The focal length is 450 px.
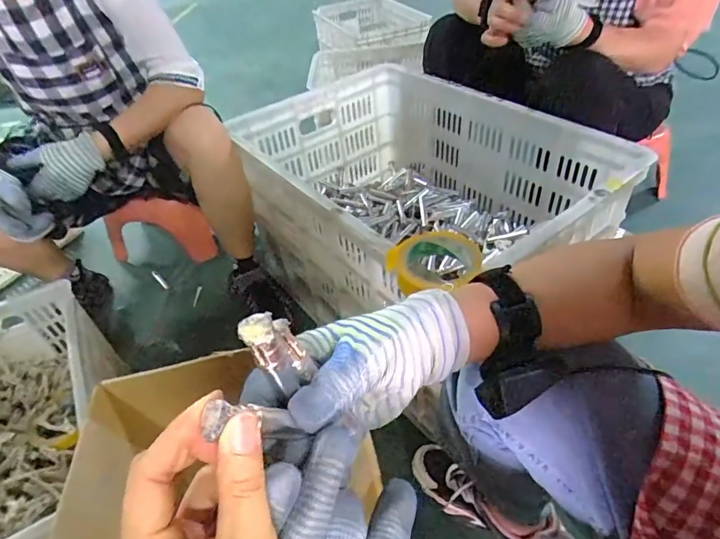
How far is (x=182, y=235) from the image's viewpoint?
3.992ft

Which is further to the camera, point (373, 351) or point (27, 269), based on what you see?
point (27, 269)

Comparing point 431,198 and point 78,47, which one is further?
point 431,198

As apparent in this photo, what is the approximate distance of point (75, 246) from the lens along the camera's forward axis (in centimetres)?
132.1

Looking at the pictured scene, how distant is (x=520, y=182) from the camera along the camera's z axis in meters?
0.94

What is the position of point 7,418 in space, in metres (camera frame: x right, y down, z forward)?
(-0.601, 0.253, 0.773)

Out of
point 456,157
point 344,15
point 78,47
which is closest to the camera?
point 78,47

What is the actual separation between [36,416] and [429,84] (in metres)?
0.99

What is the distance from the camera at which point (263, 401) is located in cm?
23.8

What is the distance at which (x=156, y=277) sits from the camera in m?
1.21

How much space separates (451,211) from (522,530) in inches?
25.10

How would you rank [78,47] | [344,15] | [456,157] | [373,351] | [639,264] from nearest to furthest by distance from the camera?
[373,351], [639,264], [78,47], [456,157], [344,15]

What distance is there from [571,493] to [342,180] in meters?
0.90

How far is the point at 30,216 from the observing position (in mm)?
660

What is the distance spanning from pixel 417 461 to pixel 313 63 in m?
1.29

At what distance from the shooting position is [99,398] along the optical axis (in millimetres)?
503

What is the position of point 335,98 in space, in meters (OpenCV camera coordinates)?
(-0.057, -0.404, 1.071)

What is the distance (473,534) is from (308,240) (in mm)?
556

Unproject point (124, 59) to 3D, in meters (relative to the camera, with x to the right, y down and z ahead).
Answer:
(-0.448, -0.400, 0.865)

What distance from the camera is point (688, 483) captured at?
13.90 inches

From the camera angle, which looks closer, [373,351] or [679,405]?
[373,351]

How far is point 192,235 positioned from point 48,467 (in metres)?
0.66

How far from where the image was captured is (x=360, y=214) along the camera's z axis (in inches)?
40.57
